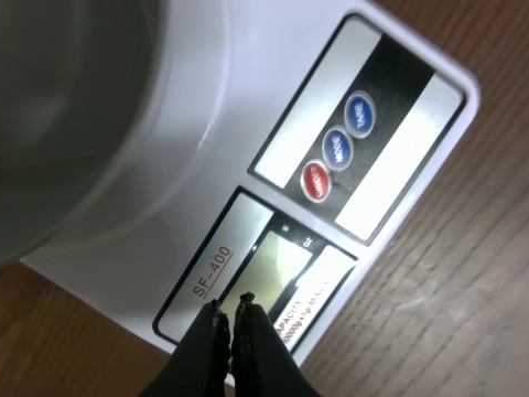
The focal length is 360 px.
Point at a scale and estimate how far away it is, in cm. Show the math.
Position in the image: (309, 114)
Endpoints: (148, 100), (381, 251)
Size in the image = √((381 - 148)² + (251 - 100)²) = 278 px
Real size ≈ 10.4 cm
Depth = focal length · real size / size in the image = 360 · 10.4 / 278 = 13.5 cm
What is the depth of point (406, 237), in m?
0.153
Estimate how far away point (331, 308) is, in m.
0.144
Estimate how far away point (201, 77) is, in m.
0.128
